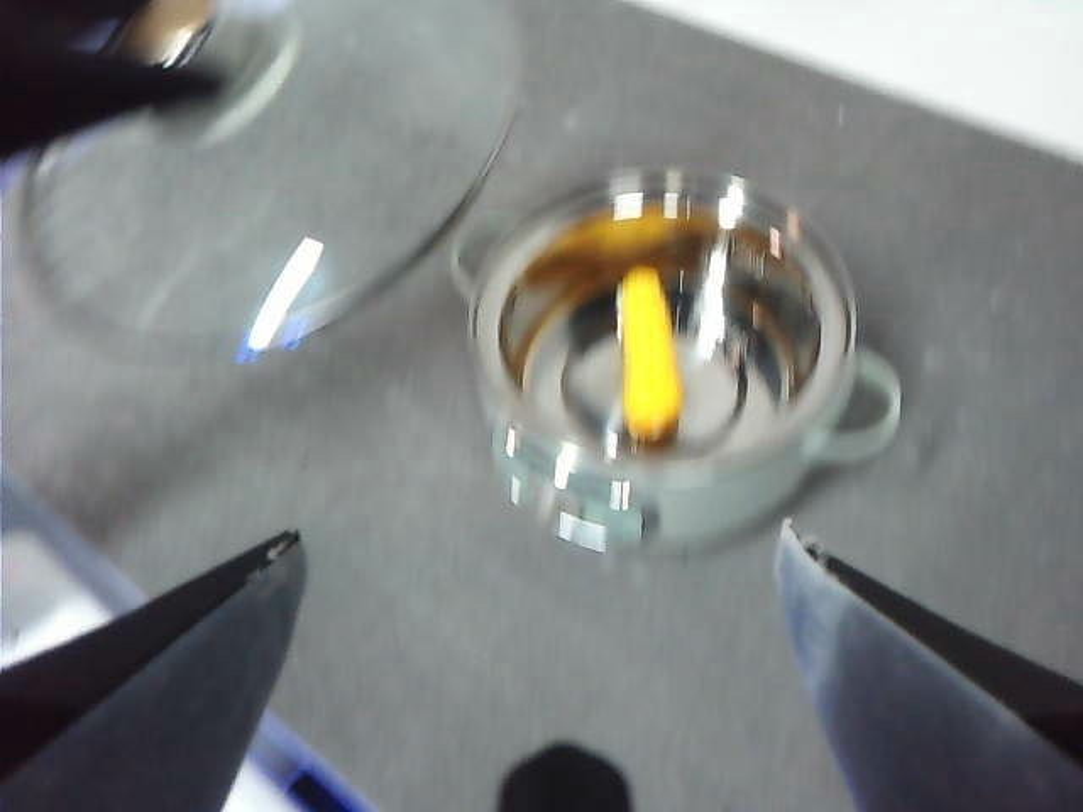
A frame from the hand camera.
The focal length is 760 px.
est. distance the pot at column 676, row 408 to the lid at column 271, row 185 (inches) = 19
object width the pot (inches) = 9
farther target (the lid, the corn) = lid
